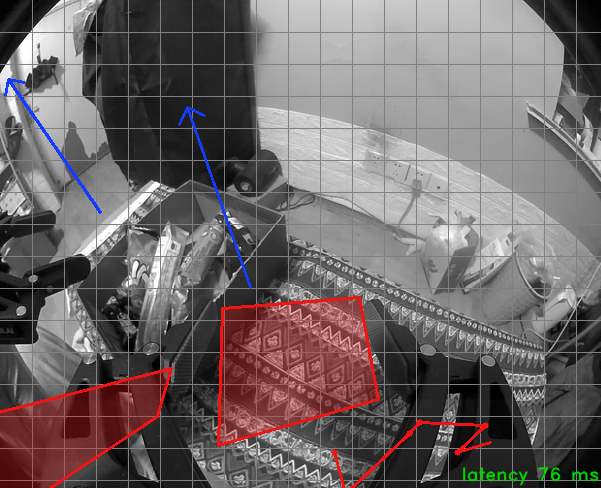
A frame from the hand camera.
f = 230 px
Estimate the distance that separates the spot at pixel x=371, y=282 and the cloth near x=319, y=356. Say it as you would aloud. one hundred fifty millimetres
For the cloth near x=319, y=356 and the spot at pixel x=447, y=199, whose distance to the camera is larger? the spot at pixel x=447, y=199
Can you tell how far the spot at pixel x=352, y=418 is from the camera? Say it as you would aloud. two hundred forty-eight millimetres
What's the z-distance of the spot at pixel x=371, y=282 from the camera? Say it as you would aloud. three hundred sixty-nine millimetres
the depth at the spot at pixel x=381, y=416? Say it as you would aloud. two hundred forty-seven millimetres
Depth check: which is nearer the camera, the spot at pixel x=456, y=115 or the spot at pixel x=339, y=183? the spot at pixel x=456, y=115
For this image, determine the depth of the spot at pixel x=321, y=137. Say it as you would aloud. eight hundred forty-four millimetres
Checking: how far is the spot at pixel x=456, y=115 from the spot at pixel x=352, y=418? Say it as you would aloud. eight hundred fourteen millimetres
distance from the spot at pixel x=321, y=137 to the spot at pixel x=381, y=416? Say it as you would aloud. eight hundred ninety-four millimetres
